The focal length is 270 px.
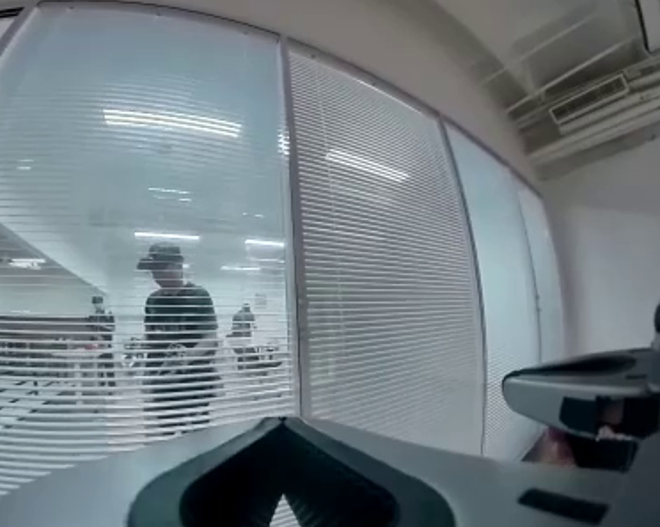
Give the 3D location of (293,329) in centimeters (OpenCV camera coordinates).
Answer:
(-9.6, 17.7, 70.1)

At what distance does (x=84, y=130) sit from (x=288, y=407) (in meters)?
0.910

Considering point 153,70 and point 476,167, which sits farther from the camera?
point 476,167

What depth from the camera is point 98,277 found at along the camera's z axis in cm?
45.3

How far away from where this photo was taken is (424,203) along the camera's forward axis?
1.149 meters

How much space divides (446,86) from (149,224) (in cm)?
195.9

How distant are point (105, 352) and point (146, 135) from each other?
555 mm

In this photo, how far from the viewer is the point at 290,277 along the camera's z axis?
2.388ft

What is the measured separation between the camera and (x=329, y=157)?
908 mm

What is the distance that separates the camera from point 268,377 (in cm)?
63.6

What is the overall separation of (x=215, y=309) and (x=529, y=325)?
1846 mm

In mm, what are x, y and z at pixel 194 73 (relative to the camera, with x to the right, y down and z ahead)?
(-395, -612, 689)

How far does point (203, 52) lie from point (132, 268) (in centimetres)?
76.5

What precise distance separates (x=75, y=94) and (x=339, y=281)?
0.937 metres

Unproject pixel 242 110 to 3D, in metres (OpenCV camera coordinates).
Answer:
(-0.256, -0.483, 0.757)

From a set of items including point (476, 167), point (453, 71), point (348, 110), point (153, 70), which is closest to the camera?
point (153, 70)

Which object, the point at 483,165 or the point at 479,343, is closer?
the point at 479,343

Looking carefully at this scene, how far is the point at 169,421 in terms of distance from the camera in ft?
1.538

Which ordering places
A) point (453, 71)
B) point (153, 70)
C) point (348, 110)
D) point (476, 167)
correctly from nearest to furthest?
point (153, 70)
point (348, 110)
point (476, 167)
point (453, 71)

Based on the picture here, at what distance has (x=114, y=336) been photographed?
0.448 metres

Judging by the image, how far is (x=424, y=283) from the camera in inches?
40.91

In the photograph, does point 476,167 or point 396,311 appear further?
point 476,167

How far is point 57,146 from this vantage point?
43.1 centimetres
